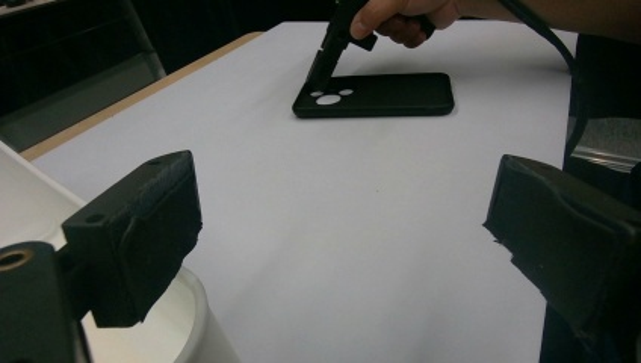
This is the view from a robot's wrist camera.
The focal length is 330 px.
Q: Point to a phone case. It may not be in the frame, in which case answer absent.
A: (386, 94)
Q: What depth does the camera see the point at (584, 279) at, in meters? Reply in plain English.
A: 0.066 m or so.
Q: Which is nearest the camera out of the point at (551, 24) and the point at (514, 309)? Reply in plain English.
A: The closer one is the point at (514, 309).
